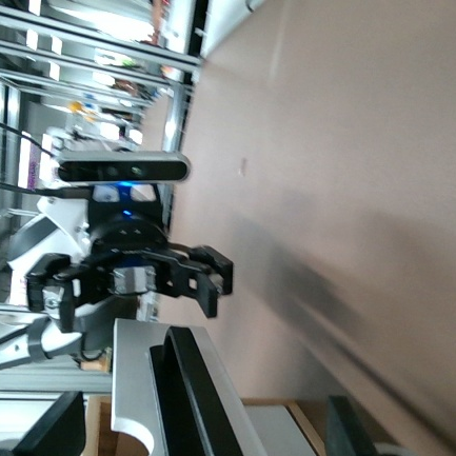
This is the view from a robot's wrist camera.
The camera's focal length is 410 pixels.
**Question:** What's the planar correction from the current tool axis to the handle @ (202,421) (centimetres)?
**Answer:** left 0.2 centimetres and down 0.9 centimetres

